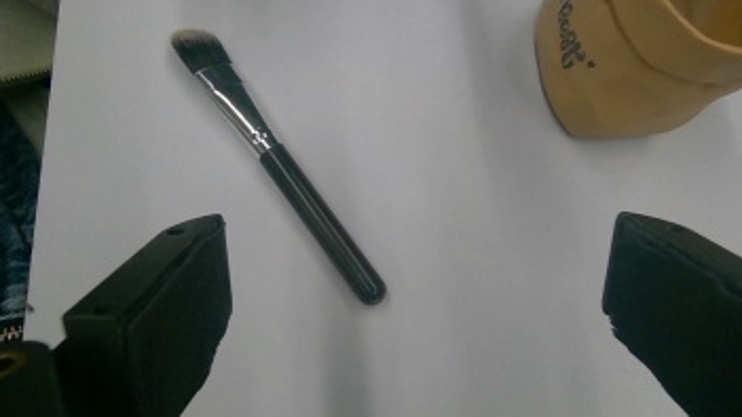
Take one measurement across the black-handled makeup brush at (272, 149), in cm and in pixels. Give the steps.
Actual size ≈ 14.2 cm
Edges: (185, 31), (383, 297)
Size in pixels = √((383 - 185)² + (297 - 31)²) = 332 px
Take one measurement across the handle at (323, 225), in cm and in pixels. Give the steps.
Actual size ≈ 7.4 cm
Edges: (268, 150), (380, 302)
Size in pixels = √((380 - 268)² + (302 - 150)²) = 189 px
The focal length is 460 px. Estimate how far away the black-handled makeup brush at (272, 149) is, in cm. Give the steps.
Depth = focal length × actual size / size in pixels = 460 × 14.2 / 332 = 19.7 cm
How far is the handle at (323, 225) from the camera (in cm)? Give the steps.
Depth = focal length × actual size / size in pixels = 460 × 7.4 / 189 = 18.0 cm
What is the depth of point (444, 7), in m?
0.224
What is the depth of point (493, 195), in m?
0.202
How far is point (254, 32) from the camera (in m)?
0.209
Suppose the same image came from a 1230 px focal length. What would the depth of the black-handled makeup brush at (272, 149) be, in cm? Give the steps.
Depth = focal length × actual size / size in pixels = 1230 × 14.2 / 332 = 52.6 cm
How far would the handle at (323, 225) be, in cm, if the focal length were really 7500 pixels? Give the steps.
Depth = focal length × actual size / size in pixels = 7500 × 7.4 / 189 = 293.7 cm
